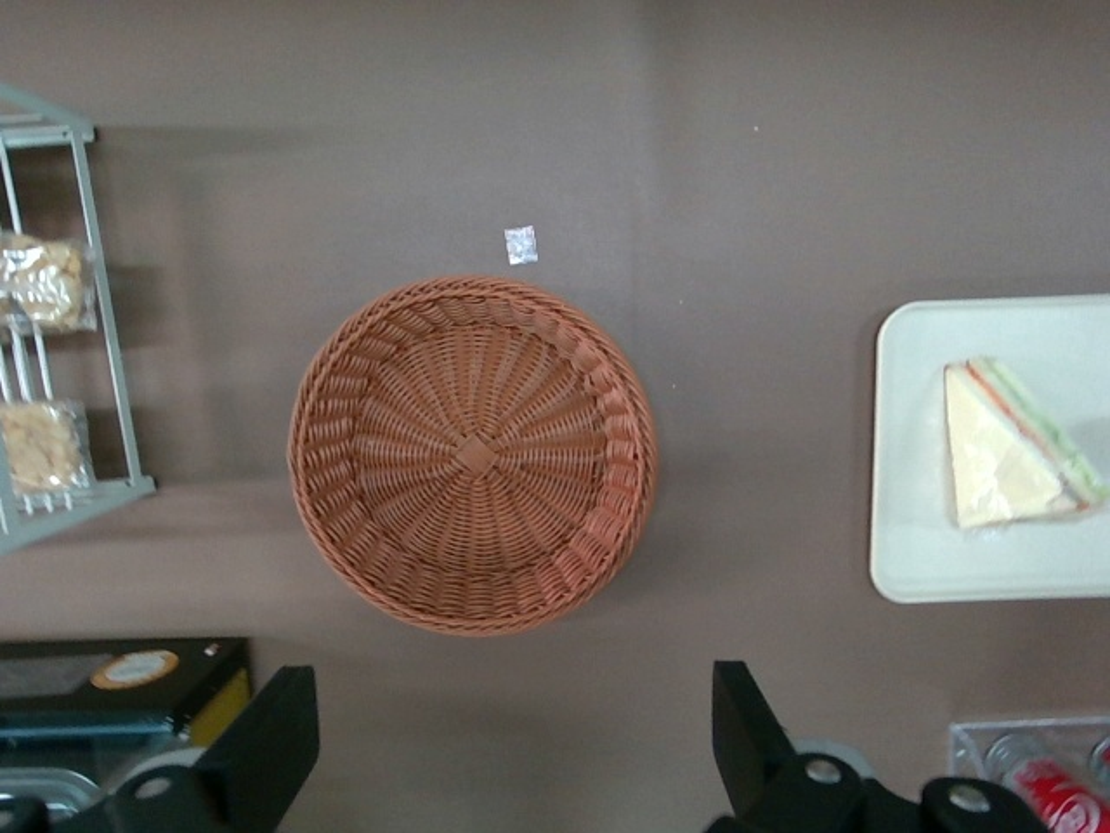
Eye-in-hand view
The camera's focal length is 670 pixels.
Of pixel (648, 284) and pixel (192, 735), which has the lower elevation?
It's pixel (648, 284).
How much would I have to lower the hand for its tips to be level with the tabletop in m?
The drop is 0.431 m.
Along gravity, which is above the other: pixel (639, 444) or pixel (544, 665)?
It's pixel (639, 444).
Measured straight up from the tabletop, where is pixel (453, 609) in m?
It's 0.046 m up.
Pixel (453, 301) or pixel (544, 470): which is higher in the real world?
Pixel (453, 301) is higher.
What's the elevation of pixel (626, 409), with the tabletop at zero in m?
Its height is 0.050 m.
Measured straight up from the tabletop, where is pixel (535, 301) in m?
Its height is 0.058 m.
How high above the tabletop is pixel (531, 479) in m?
Its height is 0.015 m.
